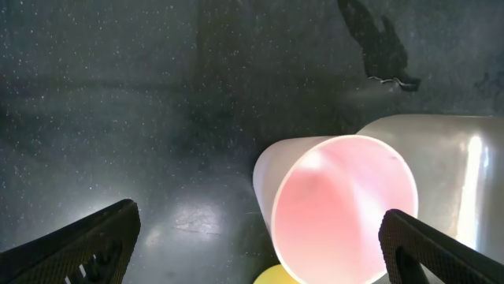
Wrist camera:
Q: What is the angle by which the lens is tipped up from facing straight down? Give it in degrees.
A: 16
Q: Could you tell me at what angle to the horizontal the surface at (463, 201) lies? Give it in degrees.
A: 0
